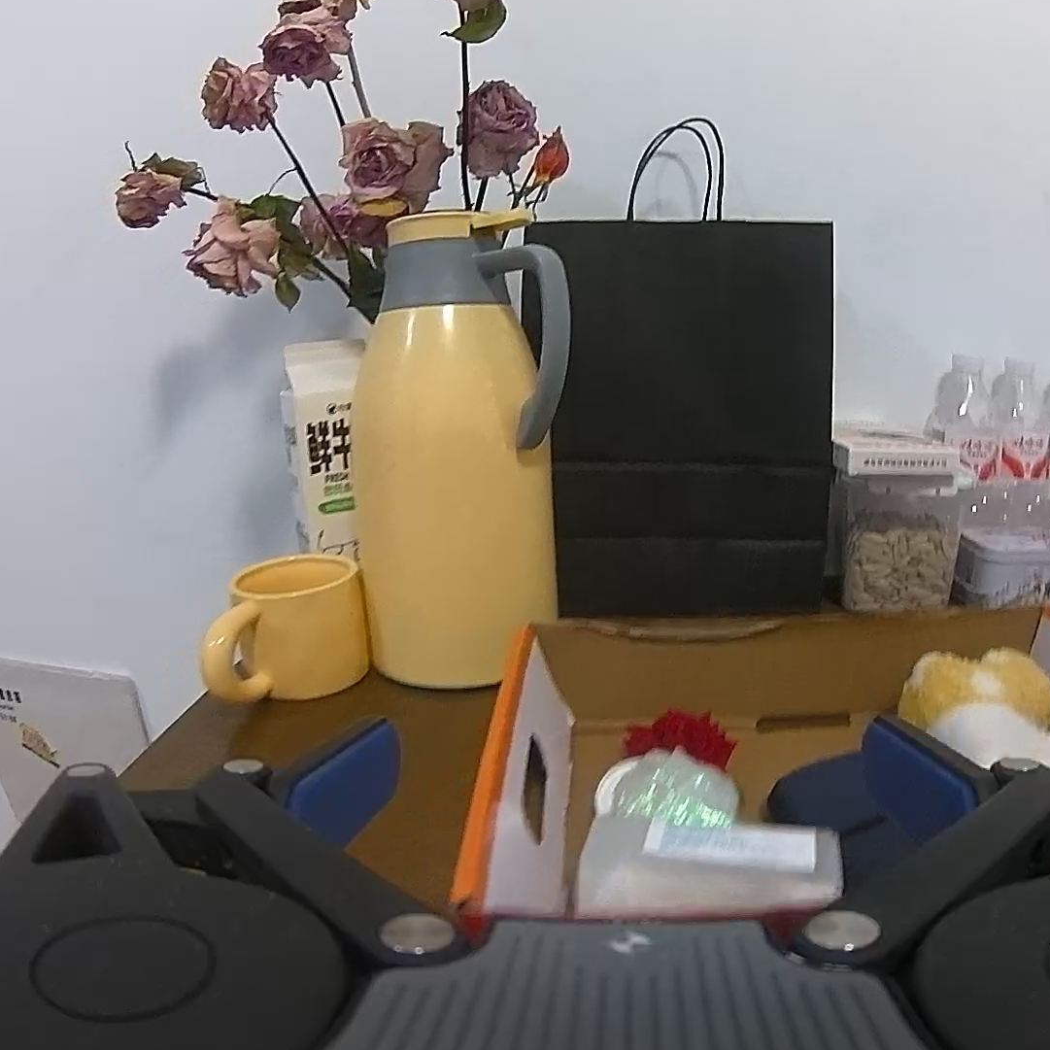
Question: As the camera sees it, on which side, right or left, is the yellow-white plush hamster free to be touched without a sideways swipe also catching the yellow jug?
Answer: right

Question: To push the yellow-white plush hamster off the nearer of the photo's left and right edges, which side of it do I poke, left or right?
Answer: left

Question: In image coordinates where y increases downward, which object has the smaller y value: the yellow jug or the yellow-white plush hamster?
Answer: the yellow jug

